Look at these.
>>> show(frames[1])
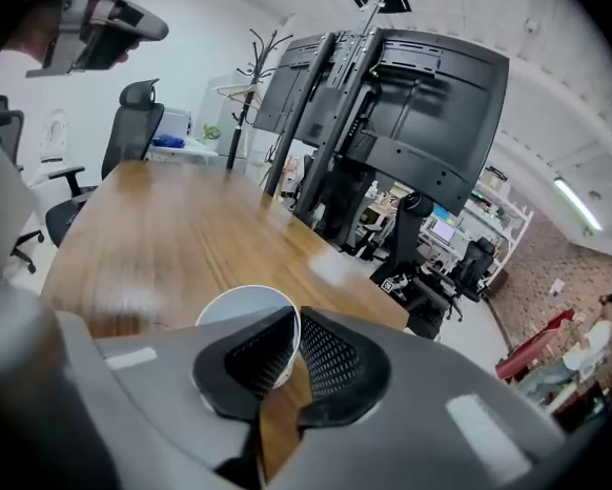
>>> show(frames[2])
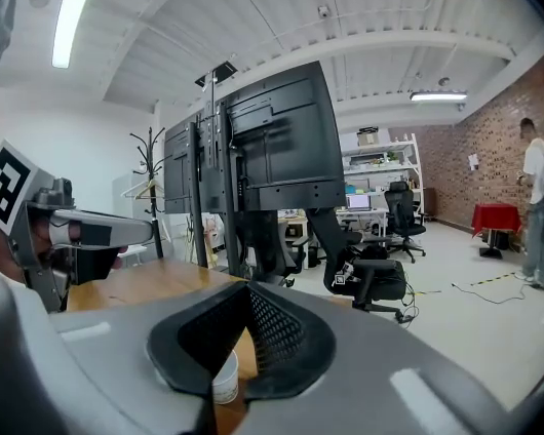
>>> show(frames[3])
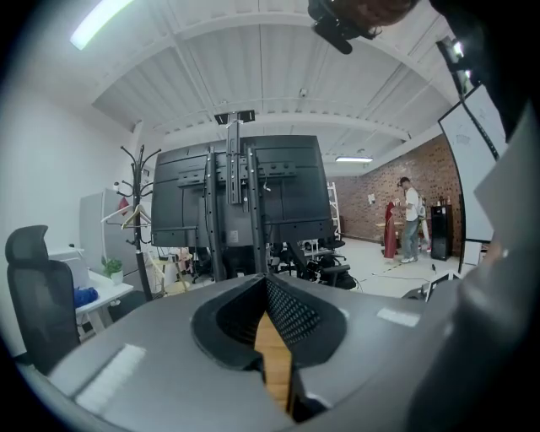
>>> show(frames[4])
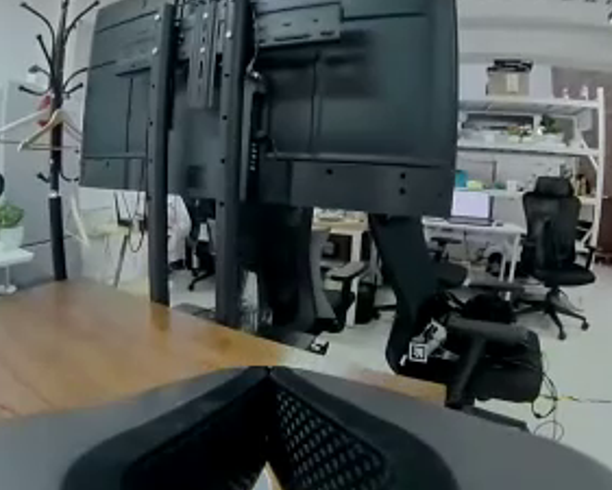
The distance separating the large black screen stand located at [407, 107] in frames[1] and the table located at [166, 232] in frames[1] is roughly 74cm.
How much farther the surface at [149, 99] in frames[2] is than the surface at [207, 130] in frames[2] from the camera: 102cm.
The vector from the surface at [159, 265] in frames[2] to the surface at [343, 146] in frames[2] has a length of 356cm.
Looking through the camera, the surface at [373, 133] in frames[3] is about 212cm away.
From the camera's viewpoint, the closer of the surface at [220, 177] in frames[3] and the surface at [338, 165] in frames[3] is the surface at [220, 177] in frames[3].
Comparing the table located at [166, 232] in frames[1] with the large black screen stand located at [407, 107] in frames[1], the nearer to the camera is the table.
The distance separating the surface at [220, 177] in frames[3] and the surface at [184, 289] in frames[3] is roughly 169cm.
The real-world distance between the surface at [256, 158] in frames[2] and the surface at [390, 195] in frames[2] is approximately 264cm.
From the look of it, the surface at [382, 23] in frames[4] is 60cm from the camera.
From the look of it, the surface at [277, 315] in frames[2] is 8cm from the camera.
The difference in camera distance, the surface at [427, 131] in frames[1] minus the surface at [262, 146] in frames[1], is -166cm.
